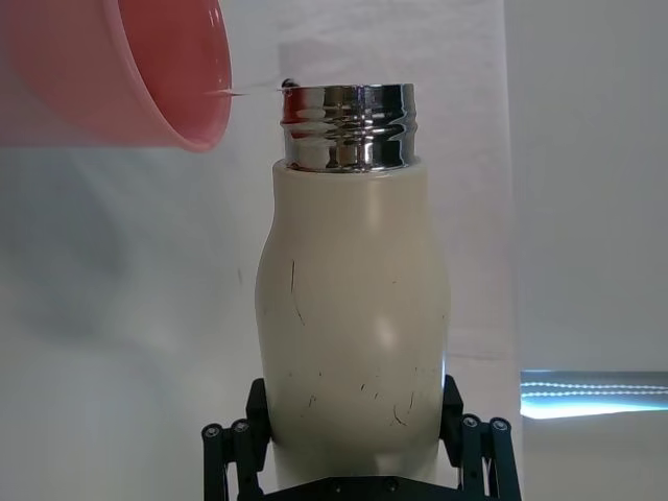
the cup lid at pixel (137, 73) vs the thermos at pixel (355, 313) nearer - The cup lid.
how much farther point (31, 437) is than point (314, 124) - 4.3 cm.
farther item, point (97, 219) vs point (113, 17) - Point (97, 219).
point (649, 158) distance from lens - 66.8 cm.
proximity winner point (385, 280) vs point (563, 246) - Point (385, 280).
